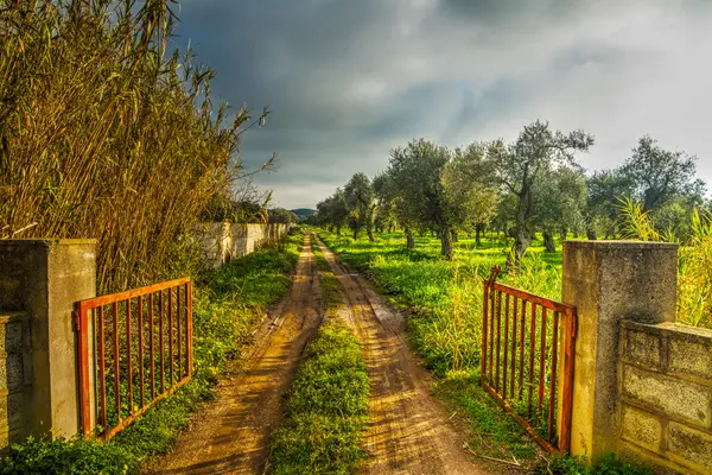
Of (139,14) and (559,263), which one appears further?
(559,263)

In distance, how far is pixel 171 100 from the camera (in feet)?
18.9

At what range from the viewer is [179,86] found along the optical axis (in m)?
6.10

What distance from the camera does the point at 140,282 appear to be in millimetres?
5484

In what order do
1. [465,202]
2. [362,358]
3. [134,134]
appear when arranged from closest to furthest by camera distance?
[134,134], [362,358], [465,202]

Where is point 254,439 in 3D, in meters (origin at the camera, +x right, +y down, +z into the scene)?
(-1.15, 2.28, 4.20)

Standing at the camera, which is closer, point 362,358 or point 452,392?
point 452,392

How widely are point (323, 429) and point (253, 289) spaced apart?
796 centimetres

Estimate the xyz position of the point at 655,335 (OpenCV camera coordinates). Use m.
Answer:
(2.45, 0.80, 3.04)

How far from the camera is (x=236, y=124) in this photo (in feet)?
22.5

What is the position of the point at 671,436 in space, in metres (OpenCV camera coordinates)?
(2.52, 1.59, 2.97)

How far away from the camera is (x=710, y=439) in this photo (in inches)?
108

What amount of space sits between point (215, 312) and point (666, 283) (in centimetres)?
762

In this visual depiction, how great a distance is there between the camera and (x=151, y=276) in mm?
5727

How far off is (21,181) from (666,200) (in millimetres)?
44425

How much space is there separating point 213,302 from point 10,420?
19.7ft

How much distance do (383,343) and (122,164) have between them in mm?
5518

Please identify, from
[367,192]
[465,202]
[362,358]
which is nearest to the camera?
[362,358]

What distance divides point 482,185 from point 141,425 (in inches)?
804

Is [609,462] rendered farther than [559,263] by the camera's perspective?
No

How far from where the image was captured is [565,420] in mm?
3633

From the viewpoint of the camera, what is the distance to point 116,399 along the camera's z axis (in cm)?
409

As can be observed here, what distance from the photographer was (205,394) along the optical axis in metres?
5.25
